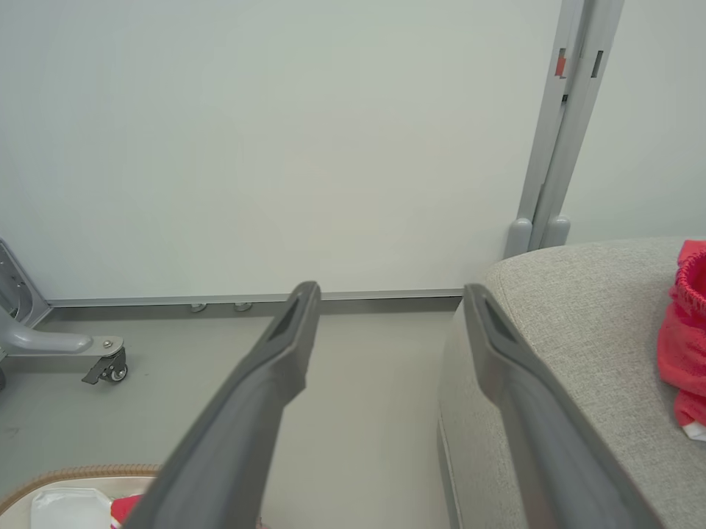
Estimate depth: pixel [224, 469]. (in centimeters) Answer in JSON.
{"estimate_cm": 6.1}
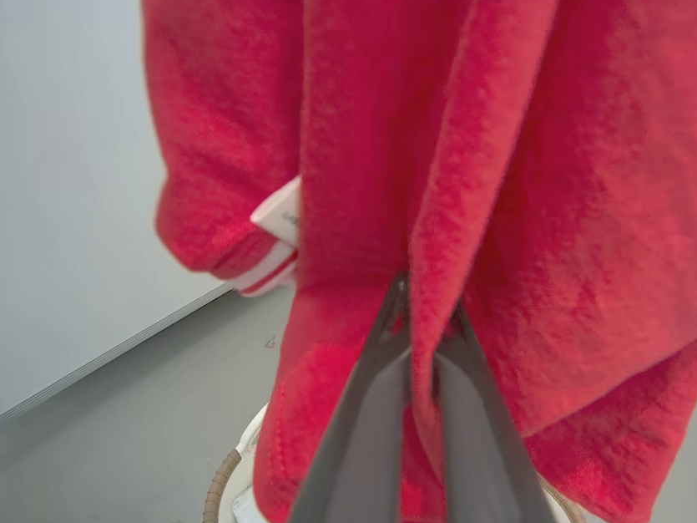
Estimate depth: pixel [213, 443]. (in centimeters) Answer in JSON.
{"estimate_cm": 55.2}
